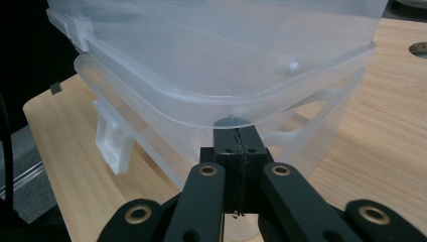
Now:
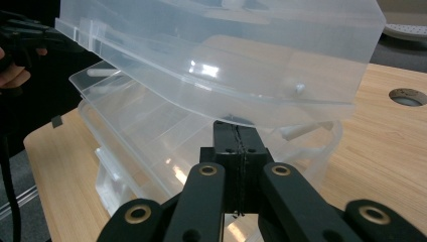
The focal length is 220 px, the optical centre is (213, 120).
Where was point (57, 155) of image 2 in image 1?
[57, 120]
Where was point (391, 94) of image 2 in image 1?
[411, 49]
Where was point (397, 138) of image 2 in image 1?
[417, 91]
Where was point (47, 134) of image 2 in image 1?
[47, 100]
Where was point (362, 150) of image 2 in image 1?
[378, 104]
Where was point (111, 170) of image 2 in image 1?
[109, 119]
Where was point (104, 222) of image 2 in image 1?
[107, 180]
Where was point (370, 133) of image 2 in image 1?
[386, 88]
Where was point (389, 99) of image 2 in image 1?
[409, 53]
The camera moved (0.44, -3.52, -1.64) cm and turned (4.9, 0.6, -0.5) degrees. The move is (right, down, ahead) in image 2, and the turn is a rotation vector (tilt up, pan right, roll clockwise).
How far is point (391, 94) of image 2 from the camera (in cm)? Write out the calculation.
In image 1: (411, 49)
Lens distortion: small
Corrected for the turn = (411, 49) rotated by (-4.9, -0.6, 0.5) degrees = (403, 71)
Shift in y = 71 - 94 = -23 px
Pixels from centre = 71 - 120 = -49 px
Depth = (focal length * move down - pixels from centre * move ahead) / shift = (220 * (-3.52) - (-49) * (-1.64)) / (-23) = (-774.4 - 80.36) / (-23) = -854.76 / (-23) = 37.2 cm
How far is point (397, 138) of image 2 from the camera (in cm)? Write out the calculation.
In image 1: (417, 91)
Lens distortion: small
Corrected for the turn = (417, 91) rotated by (-4.9, -0.6, 0.5) degrees = (411, 112)
Shift in y = 112 - 138 = -26 px
Pixels from centre = 112 - 120 = -8 px
Depth = (focal length * move down - pixels from centre * move ahead) / shift = (220 * (-3.52) - (-8) * (-1.64)) / (-26) = (-774.4 - 13.12) / (-26) = -787.52 / (-26) = 30.3 cm
